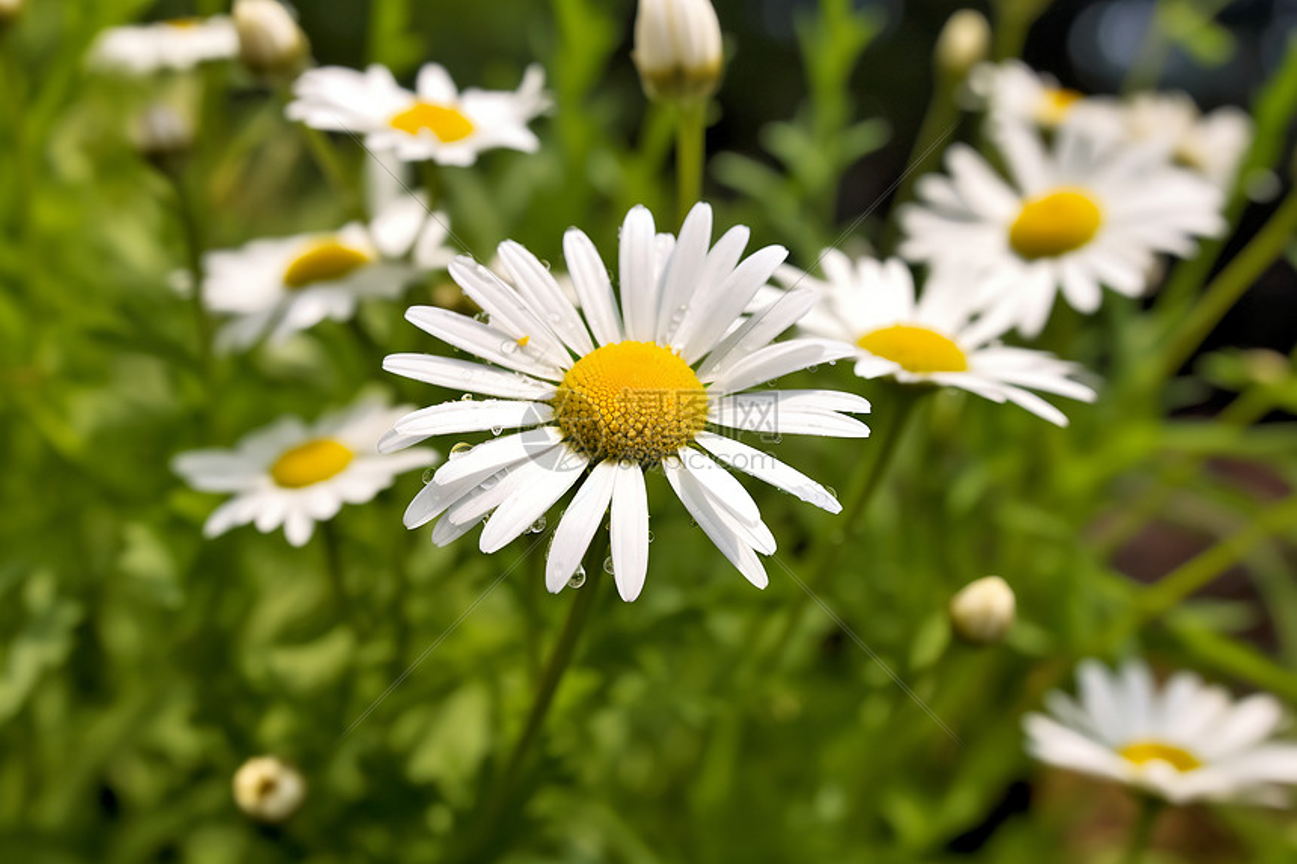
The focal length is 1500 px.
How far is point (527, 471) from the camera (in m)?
0.152
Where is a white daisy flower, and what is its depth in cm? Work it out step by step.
Position in the image: (619, 394)
Opposite edges: (383, 444), (849, 353)
Size in the image = sqrt((849 - 383)^2 + (444 - 353)^2) = 475 px
Physical size: about 5.0 cm
Depth = focal length * physical size / size in the image = 1500 * 5.0 / 475 = 15.8 cm
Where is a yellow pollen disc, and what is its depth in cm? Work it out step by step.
Position in the image: (631, 403)
Opposite edges: (554, 403), (706, 403)
Size in the image = 706 - 554 = 152 px
Physical size: about 1.6 cm
Depth = focal length * physical size / size in the image = 1500 * 1.6 / 152 = 15.8 cm
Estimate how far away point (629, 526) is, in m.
0.149
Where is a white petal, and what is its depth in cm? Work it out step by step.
Position in the image: (466, 376)
Opposite edges: (383, 361), (552, 392)
Size in the image = sqrt((552 - 383)^2 + (392 - 361)^2) = 172 px
Physical size: about 1.8 cm
Depth = focal length * physical size / size in the image = 1500 * 1.8 / 172 = 15.7 cm
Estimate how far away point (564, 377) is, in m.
0.160
